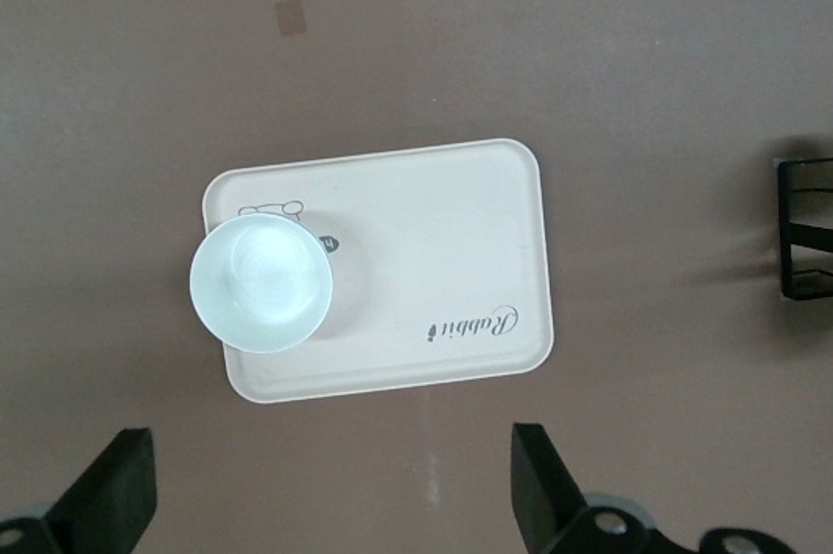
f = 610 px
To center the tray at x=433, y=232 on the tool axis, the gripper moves 2.5 inches right and 0.3 inches up.
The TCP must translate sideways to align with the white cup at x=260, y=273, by 3.6 inches left.
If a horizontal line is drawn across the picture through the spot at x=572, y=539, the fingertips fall above it.
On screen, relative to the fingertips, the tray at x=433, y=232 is higher.
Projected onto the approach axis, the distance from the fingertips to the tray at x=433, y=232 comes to 15.4 inches.
